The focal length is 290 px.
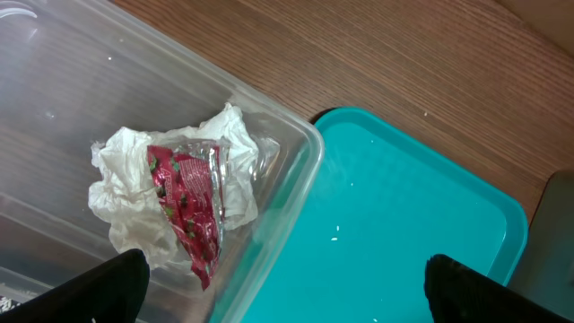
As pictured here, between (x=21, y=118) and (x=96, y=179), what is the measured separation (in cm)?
8.3

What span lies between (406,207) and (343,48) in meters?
0.194

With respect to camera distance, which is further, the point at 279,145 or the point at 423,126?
the point at 423,126

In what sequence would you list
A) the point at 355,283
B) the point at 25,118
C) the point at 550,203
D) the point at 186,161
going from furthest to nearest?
the point at 550,203
the point at 355,283
the point at 25,118
the point at 186,161

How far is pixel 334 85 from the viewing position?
31.9 centimetres

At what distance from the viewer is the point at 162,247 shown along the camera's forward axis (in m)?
0.269

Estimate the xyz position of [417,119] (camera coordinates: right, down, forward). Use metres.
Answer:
(0.151, -0.050, 0.339)

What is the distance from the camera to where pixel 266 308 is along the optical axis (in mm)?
311

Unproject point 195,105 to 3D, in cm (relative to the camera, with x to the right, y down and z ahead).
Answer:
(-9.2, -5.7, 28.8)

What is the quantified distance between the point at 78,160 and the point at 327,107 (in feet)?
0.828

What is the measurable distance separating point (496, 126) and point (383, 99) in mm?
157

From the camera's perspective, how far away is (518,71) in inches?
14.27

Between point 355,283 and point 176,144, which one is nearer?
point 176,144

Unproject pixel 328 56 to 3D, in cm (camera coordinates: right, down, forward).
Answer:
(4.4, -11.6, 31.6)

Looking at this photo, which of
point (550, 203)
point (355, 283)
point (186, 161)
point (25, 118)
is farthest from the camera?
point (550, 203)

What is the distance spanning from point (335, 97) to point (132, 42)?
21.0 centimetres

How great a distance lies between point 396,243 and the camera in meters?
0.336

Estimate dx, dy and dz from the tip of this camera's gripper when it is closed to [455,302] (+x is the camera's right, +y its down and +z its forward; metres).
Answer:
(0.047, 0.005, -0.015)

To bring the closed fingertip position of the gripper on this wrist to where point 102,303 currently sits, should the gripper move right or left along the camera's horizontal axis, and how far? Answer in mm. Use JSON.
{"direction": "left", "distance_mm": 46}

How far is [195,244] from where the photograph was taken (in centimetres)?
25.3

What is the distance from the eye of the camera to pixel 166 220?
0.263 m

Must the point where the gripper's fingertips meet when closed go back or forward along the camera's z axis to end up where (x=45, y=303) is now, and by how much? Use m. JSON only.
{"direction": "back", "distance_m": 0.036}

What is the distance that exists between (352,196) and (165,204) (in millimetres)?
192

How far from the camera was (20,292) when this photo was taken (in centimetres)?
26.9

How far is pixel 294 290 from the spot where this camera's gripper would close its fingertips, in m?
0.244

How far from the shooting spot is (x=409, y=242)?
33.9cm

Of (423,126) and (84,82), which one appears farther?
(423,126)
